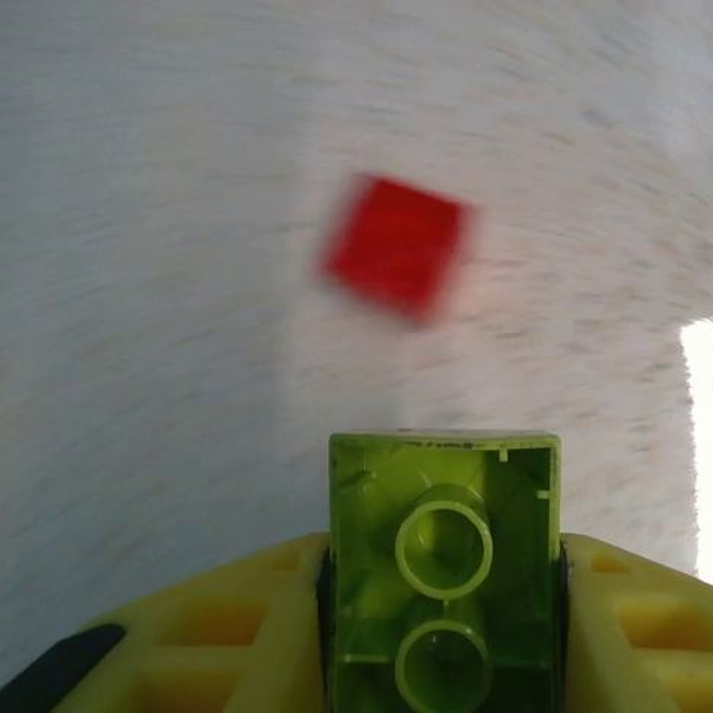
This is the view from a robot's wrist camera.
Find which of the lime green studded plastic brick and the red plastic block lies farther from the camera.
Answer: red plastic block
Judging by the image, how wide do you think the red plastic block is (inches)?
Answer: 1.2
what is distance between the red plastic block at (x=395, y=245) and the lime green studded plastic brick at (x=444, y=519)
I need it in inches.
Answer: 3.5
